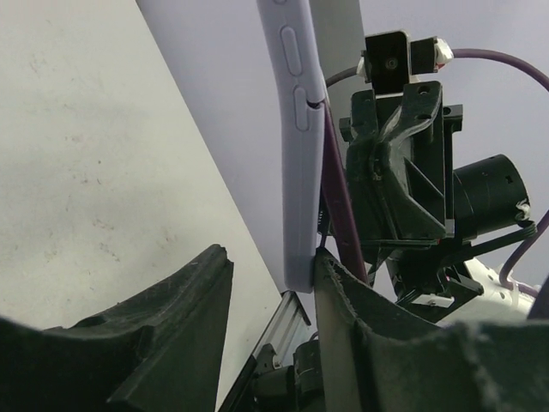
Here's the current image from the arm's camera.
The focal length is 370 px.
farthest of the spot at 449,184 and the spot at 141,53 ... spot at 141,53
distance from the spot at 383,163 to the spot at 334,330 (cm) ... 8.6
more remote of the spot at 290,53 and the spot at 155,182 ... spot at 155,182
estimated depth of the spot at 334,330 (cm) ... 7.6
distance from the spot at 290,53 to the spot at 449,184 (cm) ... 16.7
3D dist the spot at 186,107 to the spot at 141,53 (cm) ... 12.4
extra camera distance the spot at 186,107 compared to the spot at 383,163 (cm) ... 59.6
